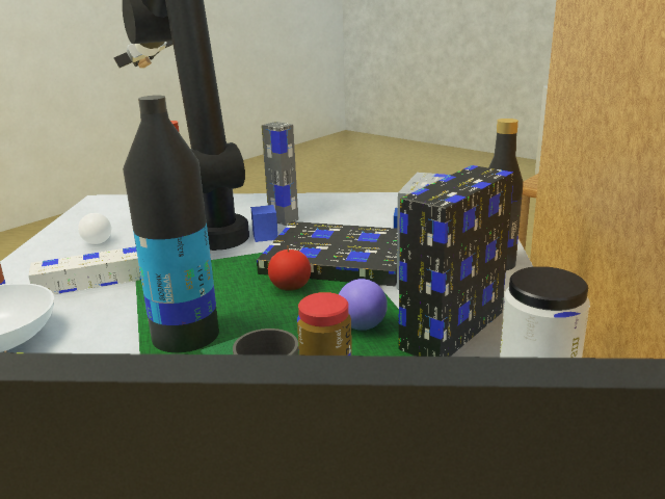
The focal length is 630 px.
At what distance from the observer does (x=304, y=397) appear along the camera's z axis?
24.4 cm

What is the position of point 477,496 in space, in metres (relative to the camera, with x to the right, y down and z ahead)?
(0.059, 0.101, 0.258)

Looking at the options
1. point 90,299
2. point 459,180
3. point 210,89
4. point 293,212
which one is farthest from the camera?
point 293,212

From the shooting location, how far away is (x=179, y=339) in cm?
79.0

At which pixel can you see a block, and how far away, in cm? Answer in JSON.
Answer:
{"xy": [264, 222], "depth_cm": 112.3}

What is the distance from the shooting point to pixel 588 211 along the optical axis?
1.03 metres

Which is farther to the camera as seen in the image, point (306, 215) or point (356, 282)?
point (306, 215)

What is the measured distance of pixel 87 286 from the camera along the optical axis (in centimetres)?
97.2

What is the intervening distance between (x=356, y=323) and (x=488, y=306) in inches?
6.89

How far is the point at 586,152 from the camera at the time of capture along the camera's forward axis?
40.80 inches

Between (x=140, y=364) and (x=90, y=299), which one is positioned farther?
(x=90, y=299)

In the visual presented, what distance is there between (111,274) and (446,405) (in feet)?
2.73

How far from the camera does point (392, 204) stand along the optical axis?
4.260 ft

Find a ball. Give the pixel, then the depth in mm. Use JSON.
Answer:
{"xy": [95, 228], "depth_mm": 1116}

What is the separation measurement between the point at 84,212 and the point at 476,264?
886 mm

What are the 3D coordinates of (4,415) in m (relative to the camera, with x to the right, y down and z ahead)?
(-0.134, 0.068, 0.257)

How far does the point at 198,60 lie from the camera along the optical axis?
40.36 inches

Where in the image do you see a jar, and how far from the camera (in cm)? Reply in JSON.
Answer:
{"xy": [324, 325], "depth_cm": 67.7}

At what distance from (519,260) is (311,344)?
479 mm

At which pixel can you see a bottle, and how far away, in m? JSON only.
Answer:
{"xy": [170, 233], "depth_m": 0.735}

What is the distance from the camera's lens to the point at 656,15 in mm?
775
